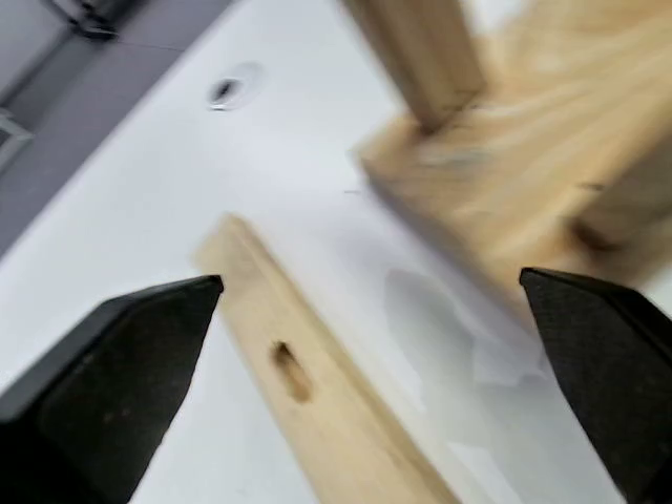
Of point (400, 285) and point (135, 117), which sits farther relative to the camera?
point (135, 117)

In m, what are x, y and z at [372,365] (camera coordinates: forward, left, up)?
(0.157, -0.012, -0.048)

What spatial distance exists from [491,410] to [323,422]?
2.78 inches

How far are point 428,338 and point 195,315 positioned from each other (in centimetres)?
10.7

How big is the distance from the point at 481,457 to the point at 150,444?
11.9 centimetres

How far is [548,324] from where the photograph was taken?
0.09 m

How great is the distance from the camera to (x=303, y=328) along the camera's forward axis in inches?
6.27

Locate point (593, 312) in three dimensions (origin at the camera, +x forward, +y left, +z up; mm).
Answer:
(67, -52, -9)

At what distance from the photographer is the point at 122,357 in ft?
0.19

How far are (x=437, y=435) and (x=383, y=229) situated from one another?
10.7cm

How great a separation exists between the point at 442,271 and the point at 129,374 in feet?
0.45

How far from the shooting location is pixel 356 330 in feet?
0.55

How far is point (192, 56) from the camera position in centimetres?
35.8

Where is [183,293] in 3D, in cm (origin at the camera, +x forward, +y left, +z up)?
(7.8, 4.0, -0.6)

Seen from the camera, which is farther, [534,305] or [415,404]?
[415,404]

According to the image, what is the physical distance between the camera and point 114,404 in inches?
2.24

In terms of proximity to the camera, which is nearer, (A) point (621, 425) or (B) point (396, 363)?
(A) point (621, 425)

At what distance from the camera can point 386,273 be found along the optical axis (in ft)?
0.57

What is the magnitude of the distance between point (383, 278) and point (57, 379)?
0.14m

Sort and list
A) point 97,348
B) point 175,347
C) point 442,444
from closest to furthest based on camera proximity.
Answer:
point 97,348, point 175,347, point 442,444

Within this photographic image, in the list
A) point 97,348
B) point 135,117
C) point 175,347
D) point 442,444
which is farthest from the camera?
point 135,117

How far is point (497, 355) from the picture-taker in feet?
0.46

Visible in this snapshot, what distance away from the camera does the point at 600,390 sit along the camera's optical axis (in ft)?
0.22
